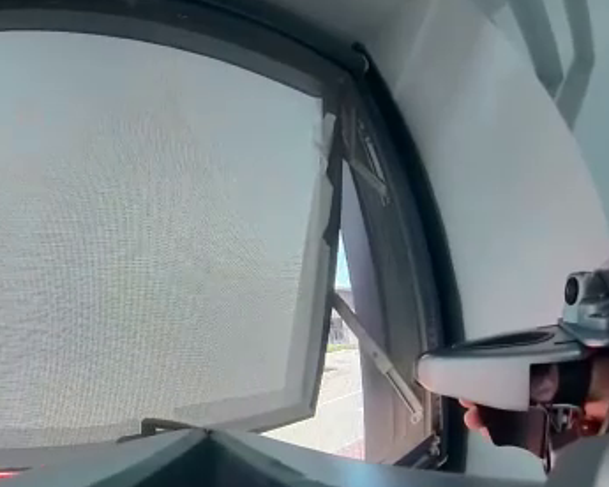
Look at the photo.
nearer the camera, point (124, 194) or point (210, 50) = point (124, 194)
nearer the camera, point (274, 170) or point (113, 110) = point (113, 110)
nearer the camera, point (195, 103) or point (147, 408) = point (147, 408)
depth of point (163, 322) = 0.39 m
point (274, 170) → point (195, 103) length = 0.20 m
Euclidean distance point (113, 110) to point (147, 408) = 0.54 m
